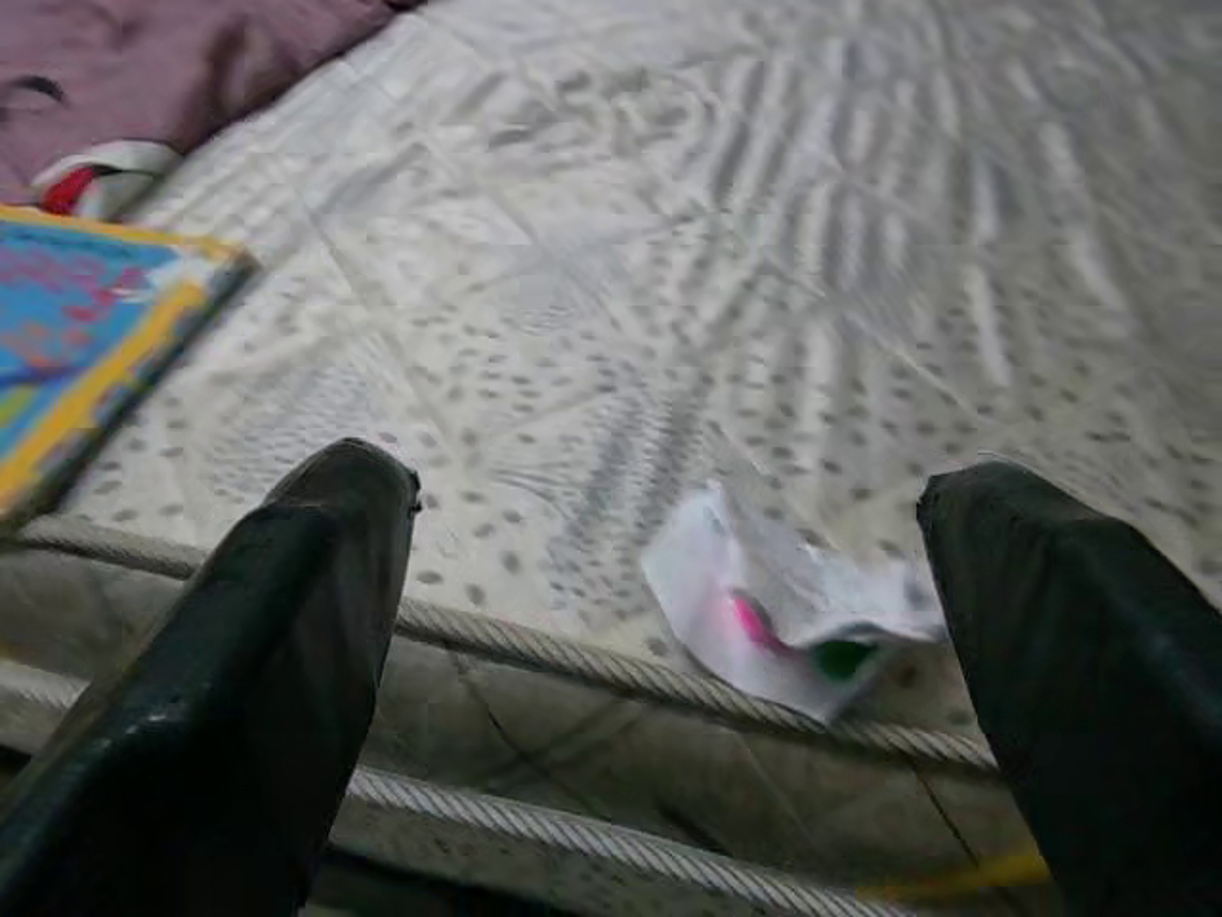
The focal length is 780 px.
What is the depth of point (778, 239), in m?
0.417
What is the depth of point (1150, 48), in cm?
61.6
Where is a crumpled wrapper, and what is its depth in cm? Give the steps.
Location: (791, 608)
Endpoints: (653, 535), (889, 657)
Size in the image = √((889 − 653)² + (657 − 535)²) = 266 px
Actual size ≈ 8.5 cm
Depth = focal length × actual size ÷ size in the image = 780 × 8.5 ÷ 266 = 24.9 cm
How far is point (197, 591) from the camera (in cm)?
6.4
